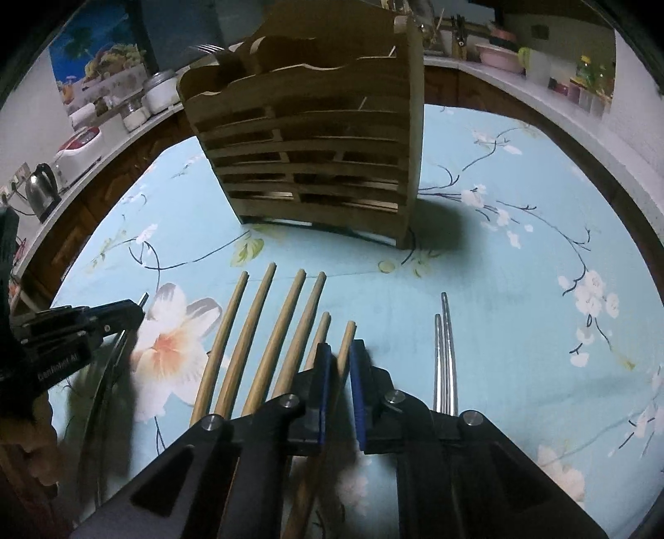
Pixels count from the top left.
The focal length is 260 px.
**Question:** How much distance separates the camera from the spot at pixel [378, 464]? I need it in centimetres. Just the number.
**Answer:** 9.2

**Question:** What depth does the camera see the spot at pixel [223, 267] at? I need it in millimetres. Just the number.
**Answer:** 175

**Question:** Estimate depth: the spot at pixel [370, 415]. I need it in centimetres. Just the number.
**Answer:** 6.7

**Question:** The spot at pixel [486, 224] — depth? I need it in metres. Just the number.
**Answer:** 0.164

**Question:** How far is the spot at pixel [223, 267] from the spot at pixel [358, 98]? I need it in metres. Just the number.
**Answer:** 0.143

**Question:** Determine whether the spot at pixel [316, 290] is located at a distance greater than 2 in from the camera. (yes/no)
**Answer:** Yes.

